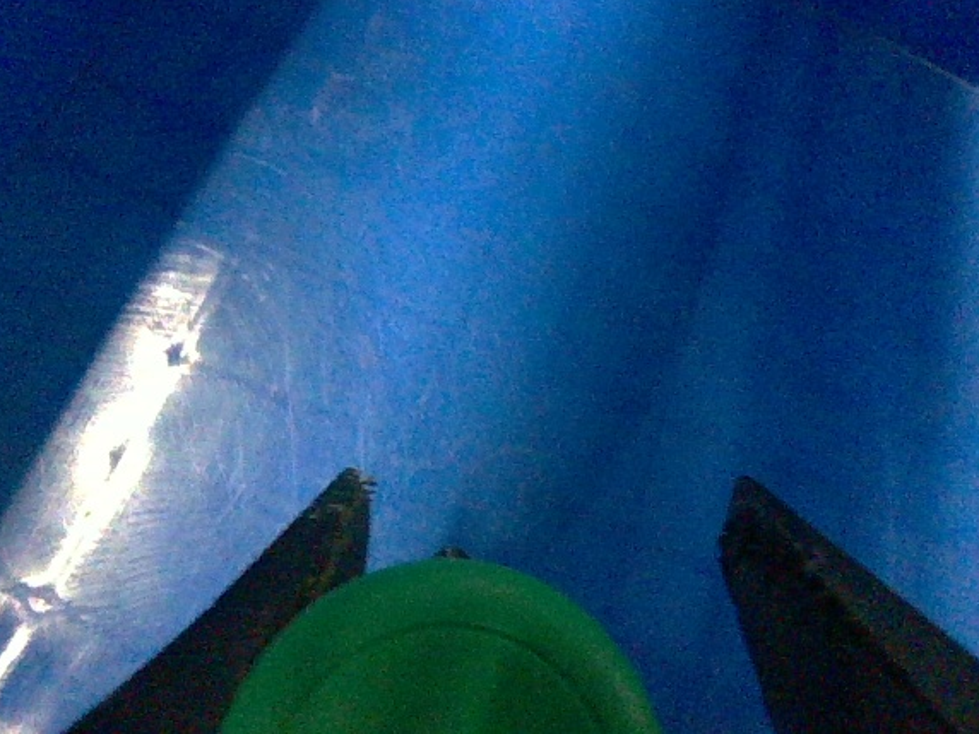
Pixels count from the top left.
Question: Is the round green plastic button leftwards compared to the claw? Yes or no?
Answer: yes

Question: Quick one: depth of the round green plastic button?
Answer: 0.067 m

